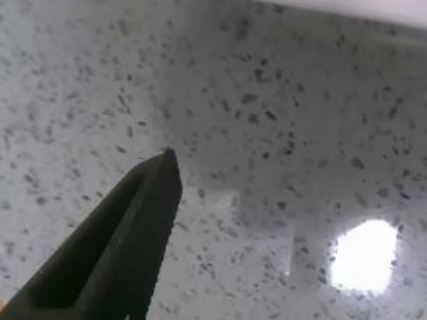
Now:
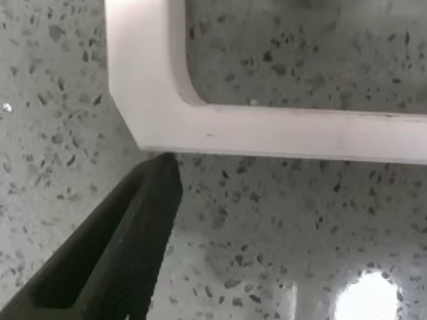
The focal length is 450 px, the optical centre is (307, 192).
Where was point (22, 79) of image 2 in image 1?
out of view
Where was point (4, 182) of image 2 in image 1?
out of view
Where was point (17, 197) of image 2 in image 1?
out of view
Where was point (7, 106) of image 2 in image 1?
out of view
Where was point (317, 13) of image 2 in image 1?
out of view
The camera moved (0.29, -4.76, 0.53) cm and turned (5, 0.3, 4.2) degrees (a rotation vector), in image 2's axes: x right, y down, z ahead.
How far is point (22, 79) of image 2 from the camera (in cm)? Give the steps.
Same point in image 1: out of view, so can't triangulate
Depth ≈ 13.9 cm
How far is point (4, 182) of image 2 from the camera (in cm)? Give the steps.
Same point in image 1: out of view, so can't triangulate
Depth ≈ 14.5 cm
